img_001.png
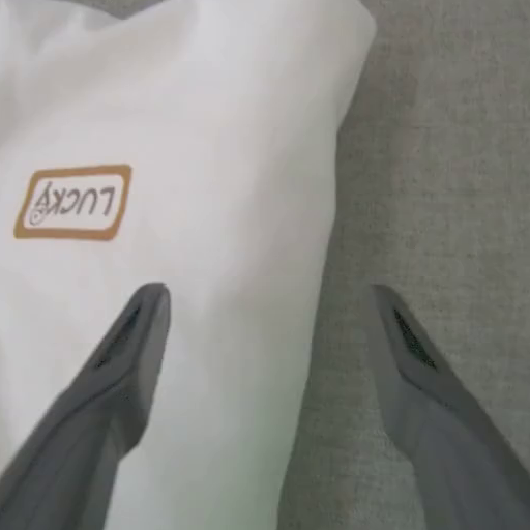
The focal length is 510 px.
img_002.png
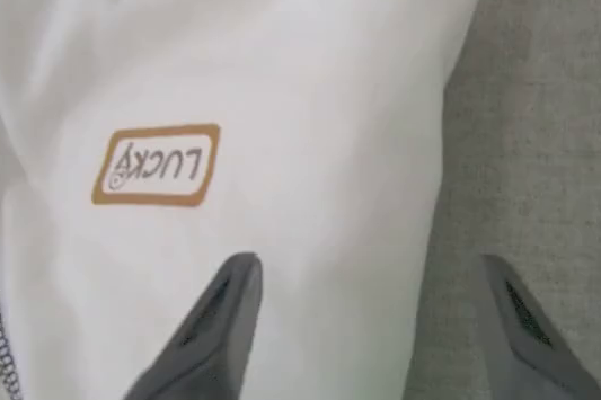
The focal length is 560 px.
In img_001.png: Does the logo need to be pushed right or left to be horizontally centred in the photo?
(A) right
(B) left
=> (A) right
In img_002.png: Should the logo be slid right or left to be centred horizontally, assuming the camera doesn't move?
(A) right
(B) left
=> (A) right
